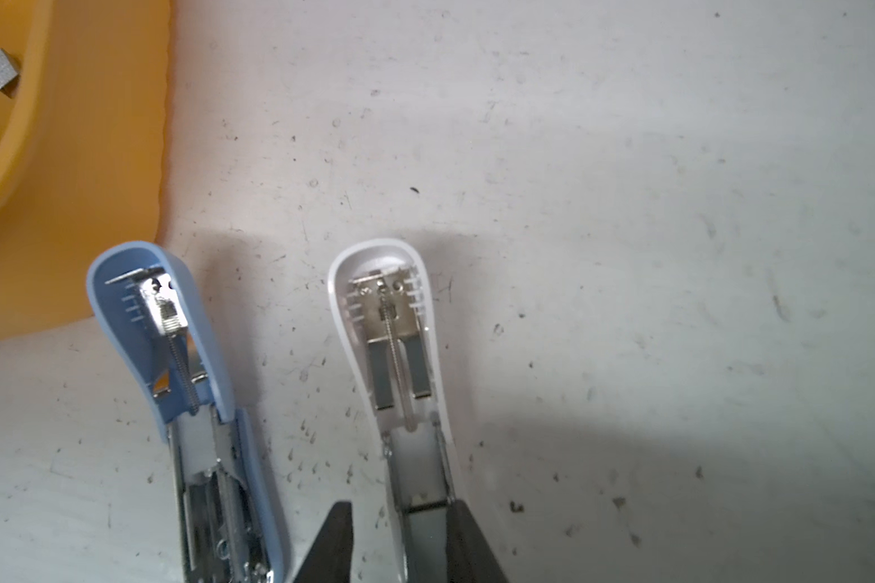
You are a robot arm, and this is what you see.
Suppose a hand presses on the camera-view left side of the blue stapler at column 194, row 439 and shoves it sideways; will the blue stapler at column 194, row 439 go toward the gripper or away from the gripper?
1. away from the gripper
2. toward the gripper
Answer: 2.
For someone standing across from the camera and looking straight back at it, is the blue stapler at column 194, row 439 to the right or left of the white stapler at column 398, row 351?
1. left
2. right
Answer: 2.
